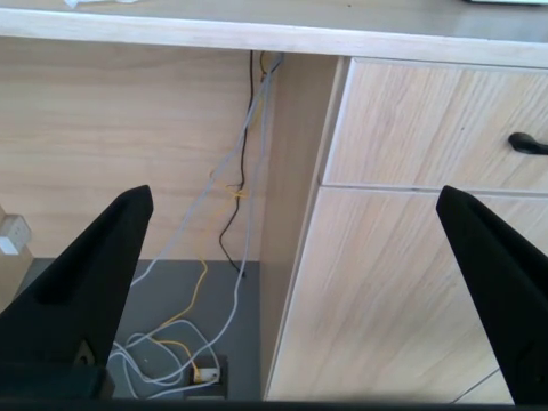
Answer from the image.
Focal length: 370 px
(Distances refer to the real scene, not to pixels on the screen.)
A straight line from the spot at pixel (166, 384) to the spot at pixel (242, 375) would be 20.5 cm long.
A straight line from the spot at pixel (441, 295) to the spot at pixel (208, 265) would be 81.4 cm long.
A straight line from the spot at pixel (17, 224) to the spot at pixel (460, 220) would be 124.3 cm long.
